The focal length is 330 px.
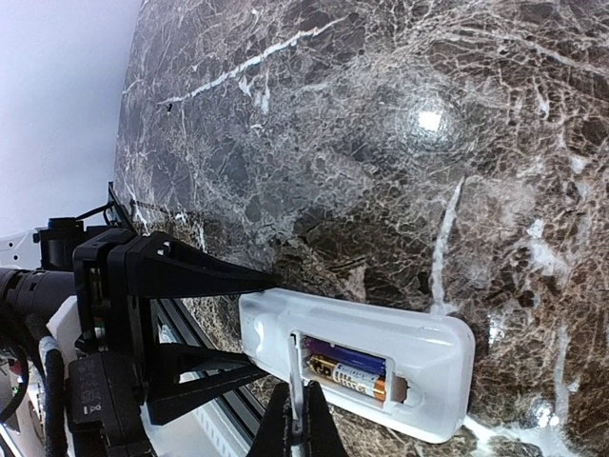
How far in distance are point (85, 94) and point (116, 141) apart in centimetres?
11.8

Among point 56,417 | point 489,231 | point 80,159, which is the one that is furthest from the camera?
point 80,159

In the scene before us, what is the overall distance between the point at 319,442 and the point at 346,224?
0.097m

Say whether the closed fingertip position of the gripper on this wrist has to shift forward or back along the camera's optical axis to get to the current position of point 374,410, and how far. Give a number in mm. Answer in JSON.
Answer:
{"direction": "forward", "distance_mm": 20}

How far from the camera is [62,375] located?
0.080m

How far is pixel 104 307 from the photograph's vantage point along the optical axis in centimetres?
13.0

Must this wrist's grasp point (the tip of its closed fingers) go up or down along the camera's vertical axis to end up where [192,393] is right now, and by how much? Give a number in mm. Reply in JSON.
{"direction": "down", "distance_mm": 37}

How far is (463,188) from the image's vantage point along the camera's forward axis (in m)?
0.102

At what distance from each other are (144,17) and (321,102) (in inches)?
18.97

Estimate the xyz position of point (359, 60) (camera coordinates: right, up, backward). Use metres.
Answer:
(0.028, 0.075, -0.131)

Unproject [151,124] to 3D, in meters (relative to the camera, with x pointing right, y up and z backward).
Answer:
(-0.176, 0.128, -0.359)

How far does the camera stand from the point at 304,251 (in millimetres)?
166

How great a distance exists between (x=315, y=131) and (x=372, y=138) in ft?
0.113

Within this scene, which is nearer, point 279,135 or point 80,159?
point 279,135

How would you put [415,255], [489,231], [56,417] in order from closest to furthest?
[56,417] → [489,231] → [415,255]

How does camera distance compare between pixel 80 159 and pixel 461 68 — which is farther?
pixel 80 159

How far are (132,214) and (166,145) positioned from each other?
0.586 ft

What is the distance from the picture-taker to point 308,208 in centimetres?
16.1

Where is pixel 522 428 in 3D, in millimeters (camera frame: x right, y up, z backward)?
(82, -72, -82)

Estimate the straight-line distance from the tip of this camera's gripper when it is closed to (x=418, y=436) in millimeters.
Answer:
54

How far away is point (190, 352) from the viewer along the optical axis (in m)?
0.194

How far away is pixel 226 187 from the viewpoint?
0.724 ft

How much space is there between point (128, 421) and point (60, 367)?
0.034 meters

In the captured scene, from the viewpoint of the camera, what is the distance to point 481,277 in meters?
0.098

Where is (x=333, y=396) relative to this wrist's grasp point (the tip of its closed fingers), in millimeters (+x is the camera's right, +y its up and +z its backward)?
(16, -20, -34)

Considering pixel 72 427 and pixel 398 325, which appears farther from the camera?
pixel 398 325

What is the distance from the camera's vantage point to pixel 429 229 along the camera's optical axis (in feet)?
0.371
